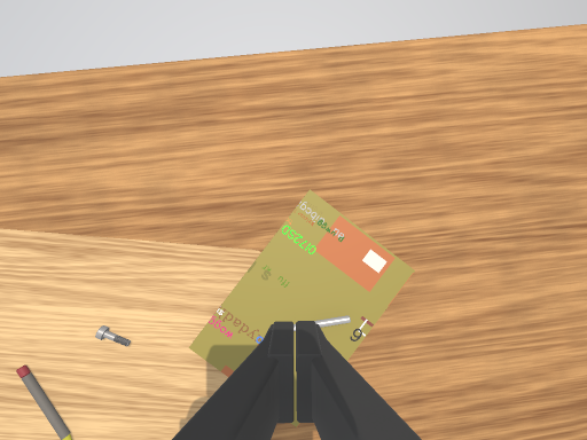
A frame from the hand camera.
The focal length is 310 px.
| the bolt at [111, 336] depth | 27 cm |
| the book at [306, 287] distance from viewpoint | 28 cm |
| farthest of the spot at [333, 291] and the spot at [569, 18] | the spot at [569, 18] |
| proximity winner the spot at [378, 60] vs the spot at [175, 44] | the spot at [378, 60] |
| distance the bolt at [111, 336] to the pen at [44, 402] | 8 cm |
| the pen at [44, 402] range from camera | 27 cm |
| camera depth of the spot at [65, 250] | 28 cm |
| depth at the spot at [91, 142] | 28 cm |
